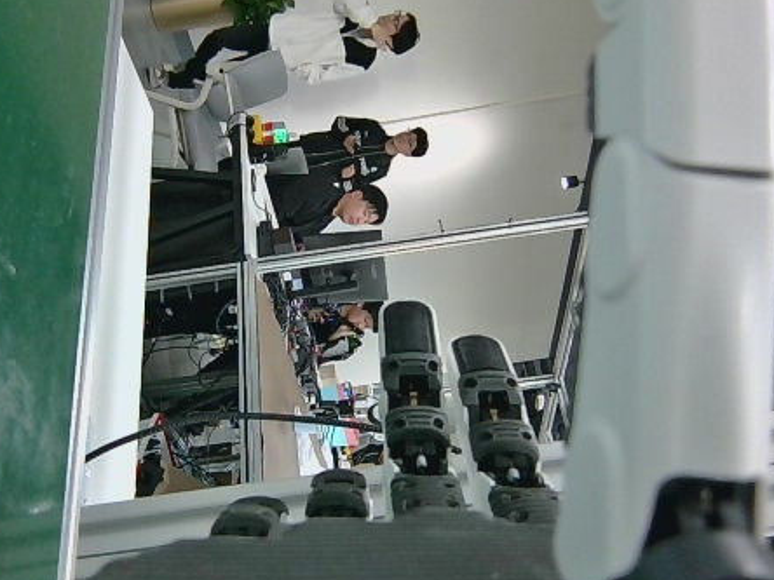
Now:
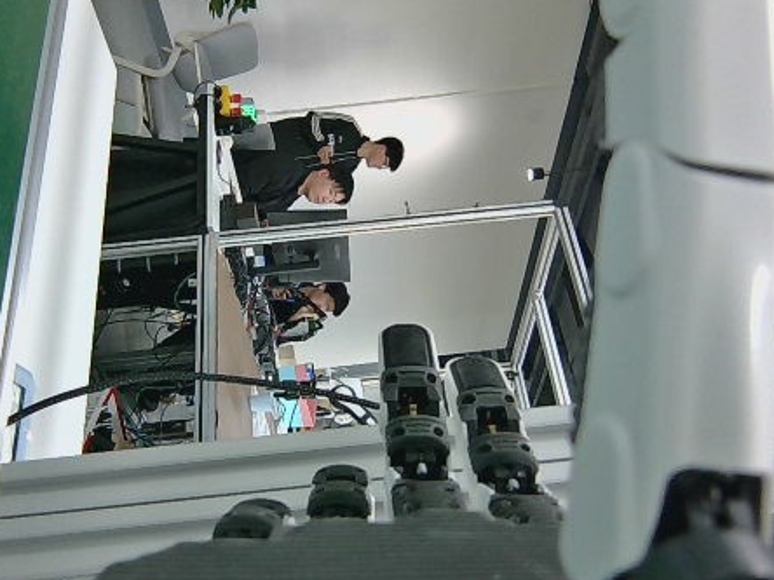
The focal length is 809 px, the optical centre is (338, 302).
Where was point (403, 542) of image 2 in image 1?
on the gripper
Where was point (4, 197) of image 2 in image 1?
[73, 278]
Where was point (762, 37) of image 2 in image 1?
moved
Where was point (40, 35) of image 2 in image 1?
[95, 123]
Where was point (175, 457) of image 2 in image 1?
[229, 497]
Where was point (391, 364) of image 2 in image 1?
moved
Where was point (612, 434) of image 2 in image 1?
on the gripper
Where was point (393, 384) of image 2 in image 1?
moved
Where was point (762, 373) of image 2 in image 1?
on the gripper
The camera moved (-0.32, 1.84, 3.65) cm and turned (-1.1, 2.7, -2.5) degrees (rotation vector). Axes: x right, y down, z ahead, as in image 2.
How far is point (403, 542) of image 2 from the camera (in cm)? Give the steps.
In image 1: it moves with the camera, so can't triangulate
Estimated depth ~ 11.0 cm
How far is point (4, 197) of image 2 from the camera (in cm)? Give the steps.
In image 1: (73, 278)
Lens distortion: small
With the camera's turn undone = (73, 278) rotated by (1.1, -2.7, 2.5) degrees = (32, 249)
Parallax in y = 249 - 197 = 52 px
Pixels from centre = 249 - 302 = -53 px
Depth = (focal length * move down - pixels from centre * move ahead) / parallax = (809 * 1.84 - (-53) * 3.65) / 52 = (1488.56 - (-193.45)) / 52 = 1682.01 / 52 = 32.3 cm
